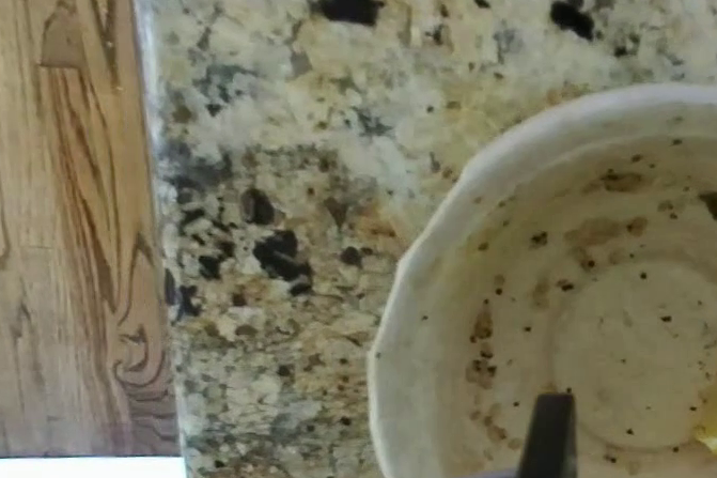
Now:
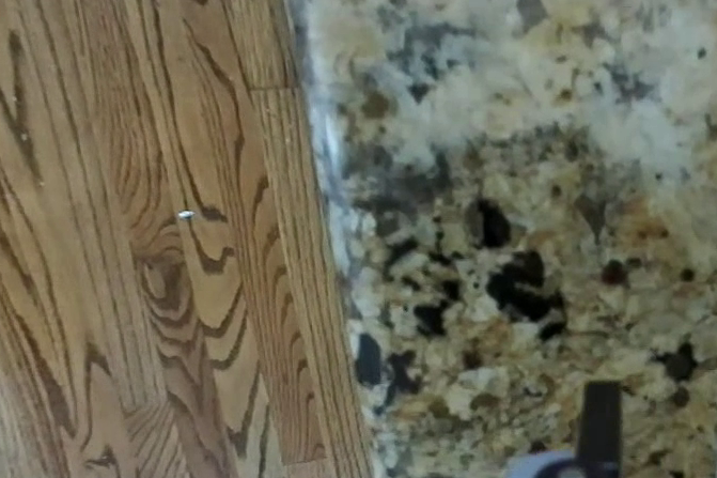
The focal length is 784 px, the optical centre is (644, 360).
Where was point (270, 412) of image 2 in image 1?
hidden
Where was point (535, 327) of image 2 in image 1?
[287, 285]
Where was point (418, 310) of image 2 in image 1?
[202, 259]
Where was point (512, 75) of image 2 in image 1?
[283, 106]
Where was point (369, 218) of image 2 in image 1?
[172, 190]
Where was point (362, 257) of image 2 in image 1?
[167, 215]
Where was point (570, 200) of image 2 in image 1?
[320, 199]
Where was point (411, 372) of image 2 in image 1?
[194, 301]
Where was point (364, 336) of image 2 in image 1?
[167, 270]
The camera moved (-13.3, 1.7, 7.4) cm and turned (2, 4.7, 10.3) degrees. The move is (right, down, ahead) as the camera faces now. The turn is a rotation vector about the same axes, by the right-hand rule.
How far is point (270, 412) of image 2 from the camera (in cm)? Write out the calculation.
Same point in image 1: hidden, so can't triangulate
Depth: about 107.0 cm
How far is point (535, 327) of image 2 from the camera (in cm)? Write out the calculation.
Same point in image 1: (287, 285)
Lens distortion: small
With the camera's turn undone = (287, 285) rotated by (-2, -4.7, -10.3) degrees = (201, 383)
Shift in x = 201 - 535 = -334 px
Pixels from centre = 201 - 644 = -443 px
Depth = (focal length * move right - pixels from centre * move ahead) / shift = (784 * (-13.3) - (-443) * 7.4) / (-334) = (-10427.2 - (-3278.2)) / (-334) = -7149 / (-334) = 21.4 cm
